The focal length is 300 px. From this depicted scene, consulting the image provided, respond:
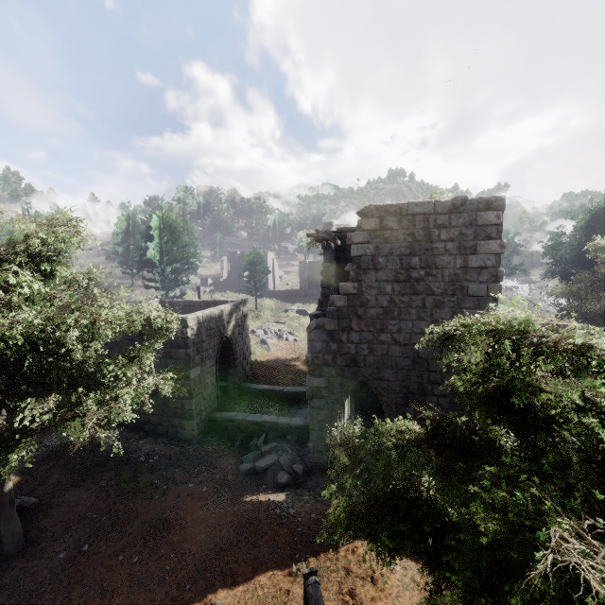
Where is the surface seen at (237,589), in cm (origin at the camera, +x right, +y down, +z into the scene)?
(-151, 671, 707)

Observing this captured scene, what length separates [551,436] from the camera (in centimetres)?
365

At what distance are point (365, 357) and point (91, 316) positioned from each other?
7.95 m

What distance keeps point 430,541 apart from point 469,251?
763 centimetres

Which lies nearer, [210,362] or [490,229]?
[490,229]

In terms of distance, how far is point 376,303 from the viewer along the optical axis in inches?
393

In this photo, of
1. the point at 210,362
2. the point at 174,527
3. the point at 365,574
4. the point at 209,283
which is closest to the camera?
the point at 365,574

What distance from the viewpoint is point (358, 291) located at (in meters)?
10.1

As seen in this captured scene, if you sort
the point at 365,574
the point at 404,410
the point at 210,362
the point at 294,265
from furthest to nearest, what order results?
the point at 294,265 > the point at 210,362 > the point at 404,410 > the point at 365,574

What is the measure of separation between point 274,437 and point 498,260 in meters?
10.4

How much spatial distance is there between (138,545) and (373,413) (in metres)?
11.5

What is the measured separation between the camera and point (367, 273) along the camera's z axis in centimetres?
995

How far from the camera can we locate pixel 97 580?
23.1 feet

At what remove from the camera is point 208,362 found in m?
13.3

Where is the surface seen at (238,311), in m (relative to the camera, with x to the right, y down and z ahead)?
(-3.43, 0.48, 16.25)

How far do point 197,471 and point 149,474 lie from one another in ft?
5.07

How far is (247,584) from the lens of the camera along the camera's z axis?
282 inches

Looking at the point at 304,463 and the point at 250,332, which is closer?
the point at 304,463

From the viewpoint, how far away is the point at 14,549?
751 centimetres

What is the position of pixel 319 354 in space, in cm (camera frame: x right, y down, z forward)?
(58, 185, 1065)

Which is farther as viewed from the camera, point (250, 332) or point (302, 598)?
point (250, 332)

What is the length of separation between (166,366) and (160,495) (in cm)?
449

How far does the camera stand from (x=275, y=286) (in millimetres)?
51625
